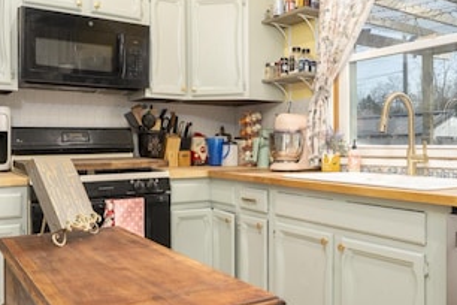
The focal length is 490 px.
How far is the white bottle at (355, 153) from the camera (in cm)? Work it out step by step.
Edge pixels: (354, 139), (354, 172)
Actual span ≈ 19.8 cm
Span in the image = 172 − 139 = 33 px
Depth = focal length × actual span ÷ span in the image = 490 × 19.8 ÷ 33 = 294.0 cm
